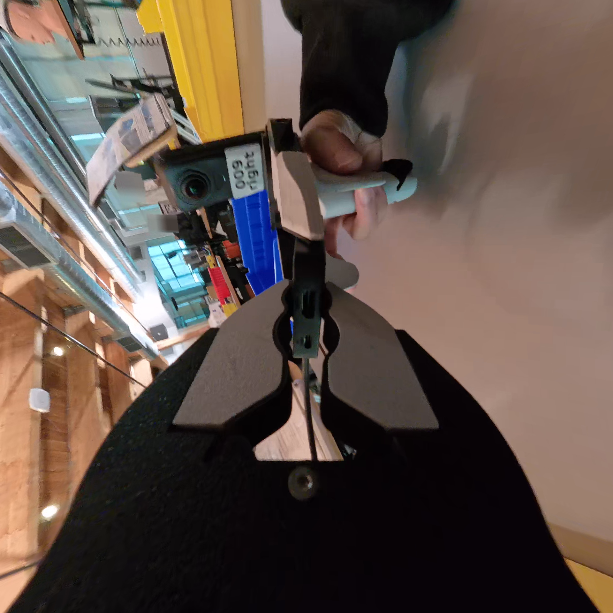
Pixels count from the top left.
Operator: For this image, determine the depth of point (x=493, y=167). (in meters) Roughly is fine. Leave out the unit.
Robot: 0.17
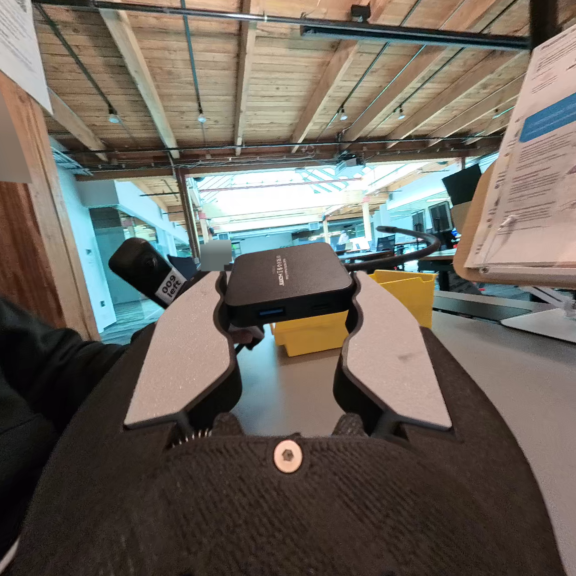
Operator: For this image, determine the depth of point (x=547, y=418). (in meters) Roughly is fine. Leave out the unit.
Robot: 0.21
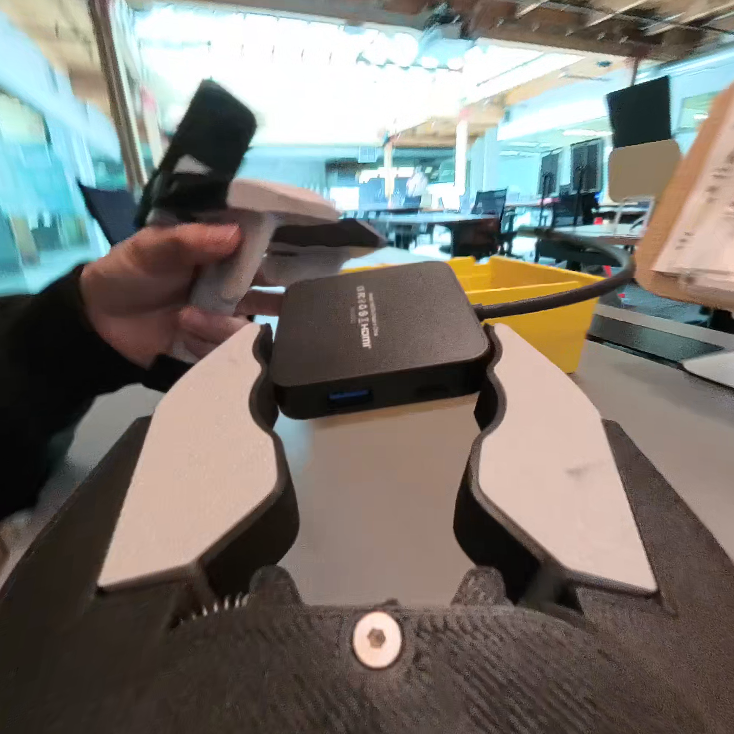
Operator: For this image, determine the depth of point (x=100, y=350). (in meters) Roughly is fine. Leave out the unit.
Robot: 0.27
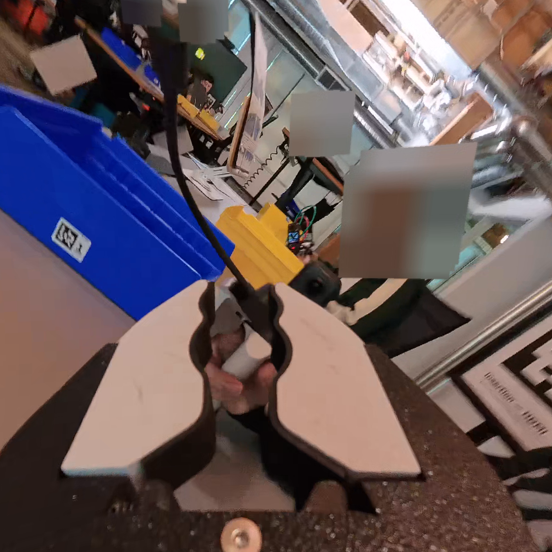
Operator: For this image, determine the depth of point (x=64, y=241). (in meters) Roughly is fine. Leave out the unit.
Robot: 0.35
